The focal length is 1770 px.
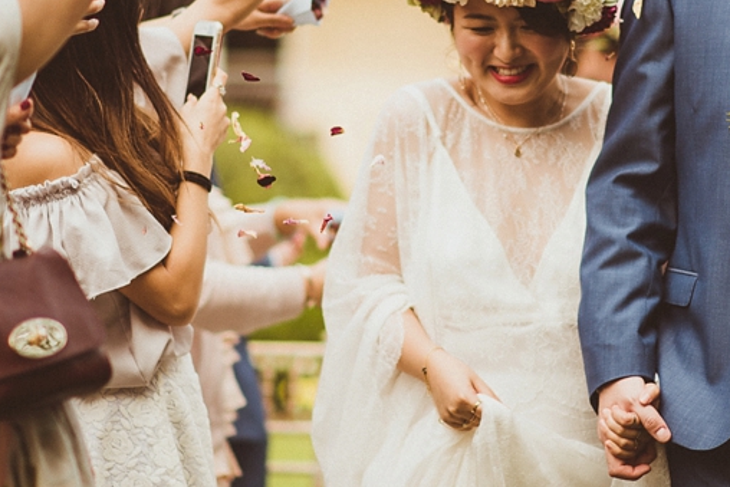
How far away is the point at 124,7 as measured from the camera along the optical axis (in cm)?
388

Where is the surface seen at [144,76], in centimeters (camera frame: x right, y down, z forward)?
(-48, -37, 394)

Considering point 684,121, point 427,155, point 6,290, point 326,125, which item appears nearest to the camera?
point 6,290

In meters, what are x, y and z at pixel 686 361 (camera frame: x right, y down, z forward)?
(0.67, 0.25, 3.67)

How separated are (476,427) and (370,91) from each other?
13933 mm

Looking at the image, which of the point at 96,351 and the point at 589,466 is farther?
the point at 589,466

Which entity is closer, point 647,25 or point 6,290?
point 6,290

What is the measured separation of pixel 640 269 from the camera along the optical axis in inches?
145

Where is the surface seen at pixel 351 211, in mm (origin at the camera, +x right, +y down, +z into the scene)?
(-33, -80, 4478)

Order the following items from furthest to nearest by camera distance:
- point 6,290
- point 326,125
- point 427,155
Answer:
point 326,125, point 427,155, point 6,290

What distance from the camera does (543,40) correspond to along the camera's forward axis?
4.24 meters

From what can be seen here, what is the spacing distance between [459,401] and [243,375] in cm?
186

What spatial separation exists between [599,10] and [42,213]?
1437 millimetres

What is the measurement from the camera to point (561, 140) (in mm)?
4369

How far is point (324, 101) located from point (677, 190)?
14273 millimetres

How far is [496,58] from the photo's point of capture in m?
4.24

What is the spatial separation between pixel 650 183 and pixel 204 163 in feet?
3.16

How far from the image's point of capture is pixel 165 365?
13.0 feet

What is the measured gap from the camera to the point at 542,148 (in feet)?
14.3

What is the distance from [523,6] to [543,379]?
35.0 inches

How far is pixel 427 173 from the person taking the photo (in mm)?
4351

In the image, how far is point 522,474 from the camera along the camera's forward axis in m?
4.09
